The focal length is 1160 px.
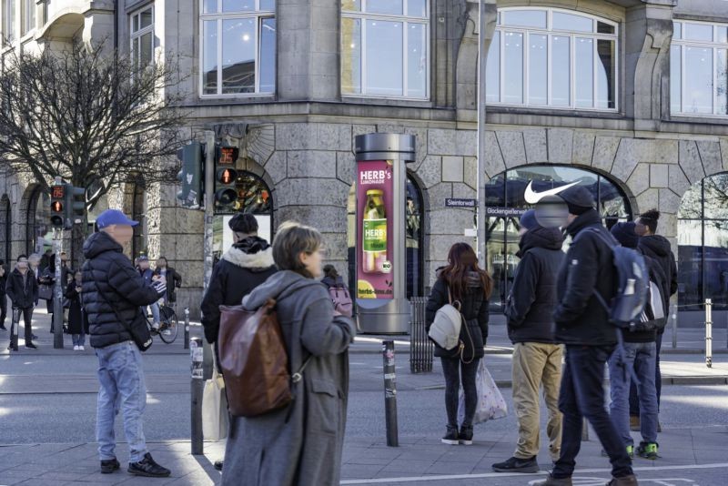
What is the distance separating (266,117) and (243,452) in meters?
21.6

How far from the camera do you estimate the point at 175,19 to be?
88.7 feet

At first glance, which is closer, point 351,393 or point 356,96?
point 351,393

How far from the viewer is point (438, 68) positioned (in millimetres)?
27641

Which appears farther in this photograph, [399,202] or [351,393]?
[399,202]

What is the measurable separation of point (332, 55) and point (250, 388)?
21935 millimetres

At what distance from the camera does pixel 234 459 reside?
207 inches

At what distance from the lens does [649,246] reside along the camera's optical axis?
9.66 metres

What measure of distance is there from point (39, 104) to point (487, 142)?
34.0 ft

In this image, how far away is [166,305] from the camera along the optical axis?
23938 millimetres

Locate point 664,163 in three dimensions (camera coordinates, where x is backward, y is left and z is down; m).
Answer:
(-29.31, -7.60, -2.01)

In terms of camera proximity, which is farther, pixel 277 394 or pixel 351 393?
pixel 351 393

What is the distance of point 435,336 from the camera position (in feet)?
30.3

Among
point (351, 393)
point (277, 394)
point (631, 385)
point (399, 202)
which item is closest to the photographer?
point (277, 394)

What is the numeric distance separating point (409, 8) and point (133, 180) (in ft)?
25.1

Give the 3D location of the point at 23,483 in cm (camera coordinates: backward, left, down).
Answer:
(-771, 226, 160)

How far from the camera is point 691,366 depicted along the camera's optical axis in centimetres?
1720

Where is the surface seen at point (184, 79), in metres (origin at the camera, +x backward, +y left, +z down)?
(-26.69, 4.13, -3.76)

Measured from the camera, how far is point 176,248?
2700 centimetres

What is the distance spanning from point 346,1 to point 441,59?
2702mm

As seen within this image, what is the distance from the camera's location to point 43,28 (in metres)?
34.4

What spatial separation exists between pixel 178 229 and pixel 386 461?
62.7 ft

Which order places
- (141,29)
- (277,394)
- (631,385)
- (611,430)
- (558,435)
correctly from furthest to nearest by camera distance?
1. (141,29)
2. (631,385)
3. (558,435)
4. (611,430)
5. (277,394)
